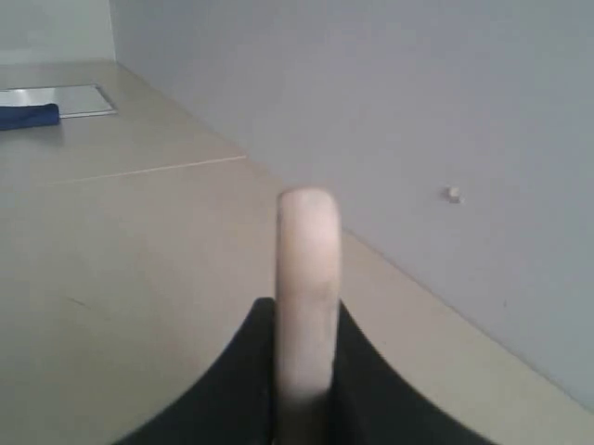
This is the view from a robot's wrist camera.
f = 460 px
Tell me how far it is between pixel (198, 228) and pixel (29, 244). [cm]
Roughly 21.1 centimetres

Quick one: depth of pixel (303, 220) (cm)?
Roughly 8.2 centimetres

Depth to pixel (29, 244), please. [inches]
Roughly 23.3 inches

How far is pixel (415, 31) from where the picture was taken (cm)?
Roughly 46.7 centimetres

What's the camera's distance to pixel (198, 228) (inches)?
Roughly 25.3 inches

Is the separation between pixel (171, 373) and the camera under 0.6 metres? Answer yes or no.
Yes

